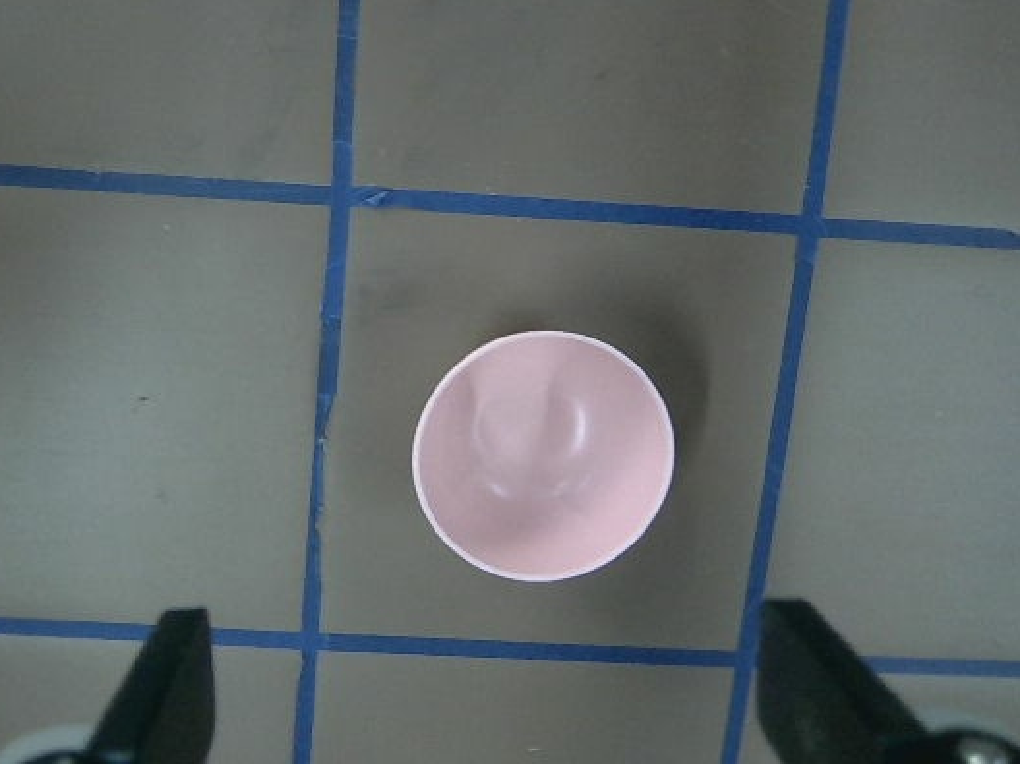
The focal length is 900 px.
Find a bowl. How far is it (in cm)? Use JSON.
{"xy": [544, 455], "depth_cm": 46.4}
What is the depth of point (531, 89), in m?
0.437
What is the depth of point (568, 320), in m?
0.457
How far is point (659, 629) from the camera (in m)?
0.486
